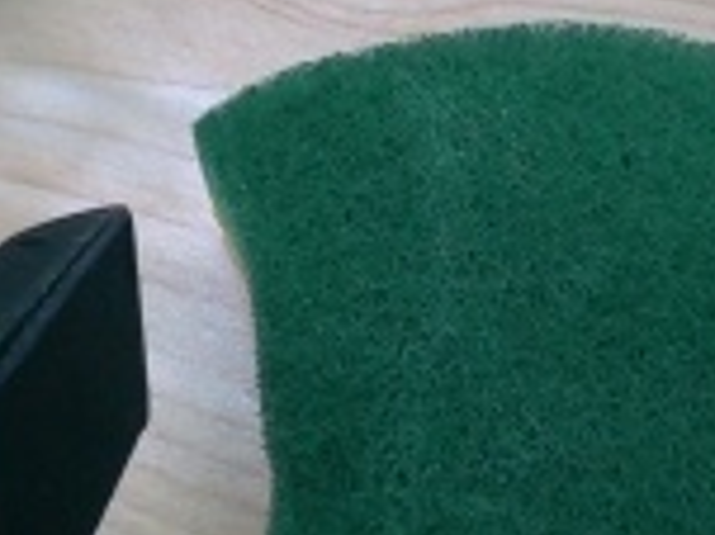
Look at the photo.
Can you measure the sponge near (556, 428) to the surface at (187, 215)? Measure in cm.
around 8.0 cm
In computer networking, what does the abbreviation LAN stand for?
Local area network
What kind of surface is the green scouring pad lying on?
A pale wood-grain surface
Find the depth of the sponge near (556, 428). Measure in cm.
around 8.7 cm
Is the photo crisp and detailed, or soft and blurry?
Soft and blurry
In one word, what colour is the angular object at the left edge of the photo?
Black
